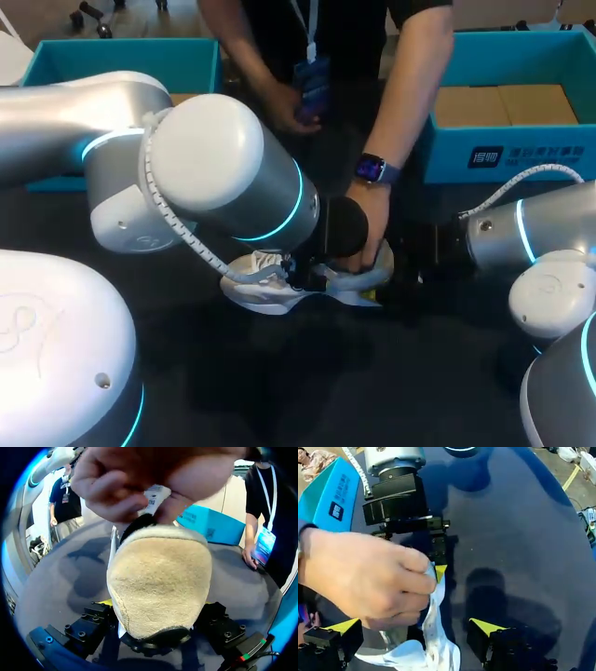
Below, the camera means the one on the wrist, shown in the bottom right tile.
Input: distance from the white shoe at pixel (x=431, y=662) to pixel (x=317, y=609)? Round it. Don't use digits.
Output: Forty-six centimetres
Input: I wonder if pixel (x=365, y=507) is further away from the camera than pixel (x=494, y=460). Yes or no?
Output: No
Input: From the camera, how far is the white shoe at pixel (x=431, y=662)? Round it. Don't use digits.
Output: Seventeen centimetres
Input: in the picture how much farther away pixel (x=493, y=488) is than pixel (x=451, y=603)
Round it. Don't use digits.
Output: Five centimetres
Input: If you measured from the camera, would pixel (x=438, y=562) or pixel (x=435, y=488) be closer?
Output: Pixel (x=438, y=562)
Input: Is the gap between the camera and pixel (x=317, y=609) smaller than 80 centimetres? Yes or no?
Output: Yes
